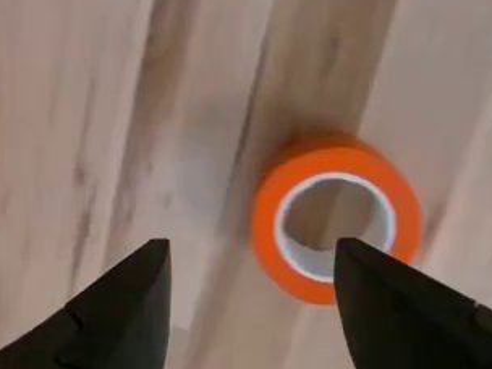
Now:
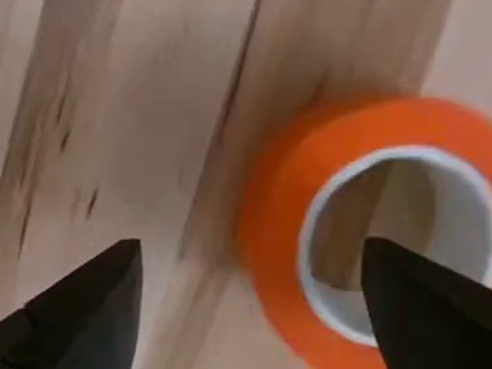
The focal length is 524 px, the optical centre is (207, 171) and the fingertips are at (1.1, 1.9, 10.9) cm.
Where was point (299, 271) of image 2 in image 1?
[278, 242]
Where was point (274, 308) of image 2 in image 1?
[266, 262]
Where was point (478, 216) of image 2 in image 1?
[380, 214]
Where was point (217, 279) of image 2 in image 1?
[240, 243]
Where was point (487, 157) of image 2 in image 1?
[385, 184]
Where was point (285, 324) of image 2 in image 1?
[272, 271]
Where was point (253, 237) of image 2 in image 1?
[254, 222]
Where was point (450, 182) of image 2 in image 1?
[364, 193]
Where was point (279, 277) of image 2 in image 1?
[267, 246]
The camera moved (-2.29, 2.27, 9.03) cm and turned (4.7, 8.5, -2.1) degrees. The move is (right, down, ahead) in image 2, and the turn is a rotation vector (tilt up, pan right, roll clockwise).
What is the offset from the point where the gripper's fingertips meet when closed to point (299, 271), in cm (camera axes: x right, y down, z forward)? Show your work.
In image 1: (278, 242)
Lens distortion: small
Without the rotation = (278, 242) rotated by (-4.7, -8.5, 2.1) degrees = (197, 287)
Disparity in x = 197 - 299 = -102 px
Pixels from centre = 197 - 207 = -10 px
Depth = (focal length * move right - pixels from centre * move ahead) / disparity = (524 * (-2.29) - (-10) * 9.03) / (-102) = (-1199.96 - (-90.3)) / (-102) = -1109.66 / (-102) = 10.9 cm
Right of the camera = (x - centre x) * depth / focal length = (299 - 207) * 10.9 / 524 = 1.9 cm
Down from the camera = (y - centre y) * depth / focal length = (271 - 171) * 10.9 / 524 = 2.1 cm
Offset = (right, down, depth) - fingertips = (1.9, 2.1, 10.9) - (1.1, 1.9, 10.9) = (0.8, 0.2, 0.0) cm
If I closed now, would that point be between the fingertips? yes
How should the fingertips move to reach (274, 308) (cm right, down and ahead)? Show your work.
In image 1: (266, 262)
Lens distortion: small
Without the rotation = (266, 262) rotated by (-4.7, -8.5, 2.1) degrees = (184, 307)
Disparity in x = 184 - 274 = -90 px
Pixels from centre = 184 - 207 = -23 px
Depth = (focal length * move right - pixels from centre * move ahead) / disparity = (524 * (-2.29) - (-23) * 9.03) / (-90) = (-1199.96 - (-207.69)) / (-90) = -992.27 / (-90) = 11.0 cm
Right of the camera = (x - centre x) * depth / focal length = (274 - 207) * 11.0 / 524 = 1.4 cm
Down from the camera = (y - centre y) * depth / focal length = (308 - 171) * 11.0 / 524 = 2.9 cm
Offset = (right, down, depth) - fingertips = (1.4, 2.9, 11.0) - (1.1, 1.9, 10.9) = (0.3, 1.0, 0.1) cm
If I closed now, would that point be between the fingertips? maybe
